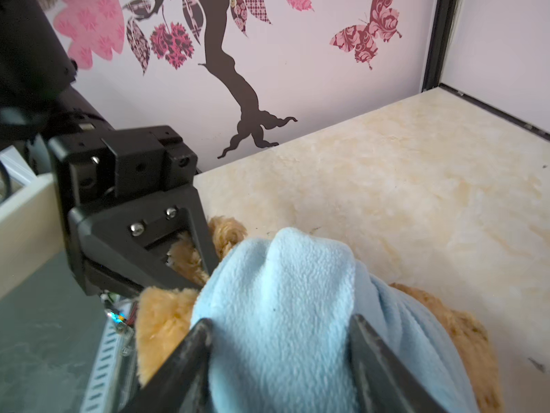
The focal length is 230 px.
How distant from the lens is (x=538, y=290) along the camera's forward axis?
27.7 cm

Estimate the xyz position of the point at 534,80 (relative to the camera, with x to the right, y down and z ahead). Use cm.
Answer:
(50.4, -22.8, 42.8)

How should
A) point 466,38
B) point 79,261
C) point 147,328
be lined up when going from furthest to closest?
1. point 466,38
2. point 79,261
3. point 147,328

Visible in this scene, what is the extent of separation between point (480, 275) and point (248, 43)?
58.9 centimetres

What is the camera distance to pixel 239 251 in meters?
0.12

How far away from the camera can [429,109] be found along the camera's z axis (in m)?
0.55

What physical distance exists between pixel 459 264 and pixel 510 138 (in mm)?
302

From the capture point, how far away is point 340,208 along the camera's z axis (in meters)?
0.43

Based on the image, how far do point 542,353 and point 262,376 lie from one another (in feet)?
1.12

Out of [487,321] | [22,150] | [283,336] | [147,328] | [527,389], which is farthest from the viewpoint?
[487,321]

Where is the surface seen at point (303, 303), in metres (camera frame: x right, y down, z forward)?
(0.011, 0.037, 0.096)

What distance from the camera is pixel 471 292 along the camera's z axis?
29.4 centimetres

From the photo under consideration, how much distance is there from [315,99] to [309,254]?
1.994 feet

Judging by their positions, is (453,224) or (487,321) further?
(453,224)

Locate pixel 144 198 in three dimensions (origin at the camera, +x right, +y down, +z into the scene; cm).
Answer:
(-7.9, -0.5, 14.2)

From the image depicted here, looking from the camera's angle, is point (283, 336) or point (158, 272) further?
point (158, 272)

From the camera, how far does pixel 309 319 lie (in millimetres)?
91

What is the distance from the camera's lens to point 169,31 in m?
0.48

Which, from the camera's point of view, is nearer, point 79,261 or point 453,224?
point 79,261

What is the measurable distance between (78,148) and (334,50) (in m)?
0.61

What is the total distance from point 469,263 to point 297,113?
1.654ft

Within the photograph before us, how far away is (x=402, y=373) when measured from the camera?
0.202 ft

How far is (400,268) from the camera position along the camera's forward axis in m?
0.34
